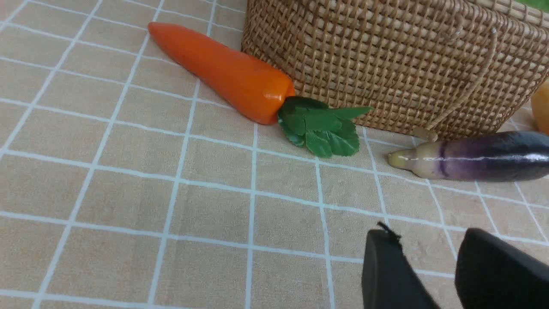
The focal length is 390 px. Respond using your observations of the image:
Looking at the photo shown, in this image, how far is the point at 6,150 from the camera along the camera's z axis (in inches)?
8.84

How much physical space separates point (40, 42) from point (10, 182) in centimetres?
13.4

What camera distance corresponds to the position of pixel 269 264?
0.226 meters

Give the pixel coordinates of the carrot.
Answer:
(223, 71)

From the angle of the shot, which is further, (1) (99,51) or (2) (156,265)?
(1) (99,51)

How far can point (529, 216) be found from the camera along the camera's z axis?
349 mm

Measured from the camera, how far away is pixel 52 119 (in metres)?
0.250

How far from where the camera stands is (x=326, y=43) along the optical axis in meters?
0.285

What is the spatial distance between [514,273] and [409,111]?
24.4cm

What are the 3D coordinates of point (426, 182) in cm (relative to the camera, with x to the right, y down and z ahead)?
(12.7, 2.0, 33.2)

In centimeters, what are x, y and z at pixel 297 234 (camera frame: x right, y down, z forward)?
(1.3, 4.8, 24.8)

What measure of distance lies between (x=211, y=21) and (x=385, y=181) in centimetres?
24.5

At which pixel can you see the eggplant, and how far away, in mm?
(480, 156), 313 mm

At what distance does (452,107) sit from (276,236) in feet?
0.589

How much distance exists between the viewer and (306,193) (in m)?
0.276

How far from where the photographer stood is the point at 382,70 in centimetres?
29.5

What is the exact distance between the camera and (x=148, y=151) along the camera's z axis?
10.07 inches

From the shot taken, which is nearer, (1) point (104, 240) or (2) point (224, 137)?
(1) point (104, 240)
